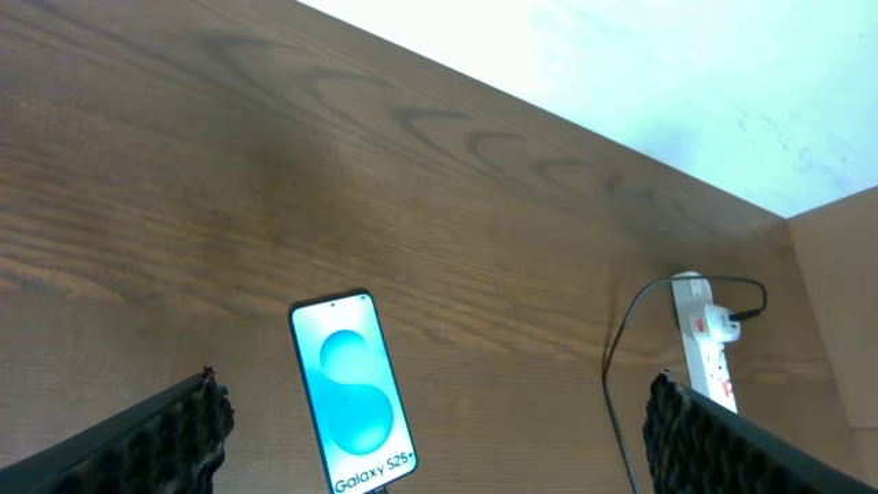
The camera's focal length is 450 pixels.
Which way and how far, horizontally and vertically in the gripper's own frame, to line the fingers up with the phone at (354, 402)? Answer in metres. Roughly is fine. It's 0.07 metres left and 0.20 metres down.
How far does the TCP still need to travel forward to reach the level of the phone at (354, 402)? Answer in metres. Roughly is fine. That'd be 0.20 metres.
